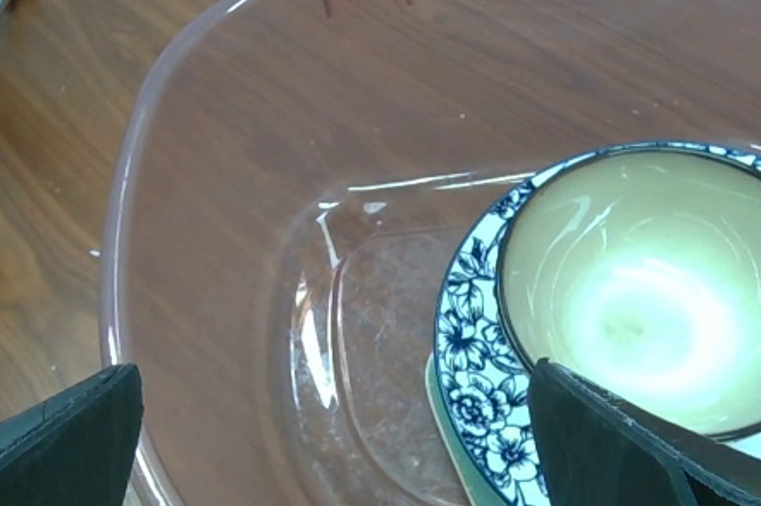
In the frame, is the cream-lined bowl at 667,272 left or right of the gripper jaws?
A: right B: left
A
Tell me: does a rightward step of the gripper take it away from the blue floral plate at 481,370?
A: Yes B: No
B
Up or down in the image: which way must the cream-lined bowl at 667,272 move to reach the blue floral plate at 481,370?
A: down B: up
A
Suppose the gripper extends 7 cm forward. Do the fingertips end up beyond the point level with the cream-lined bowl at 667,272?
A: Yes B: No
B
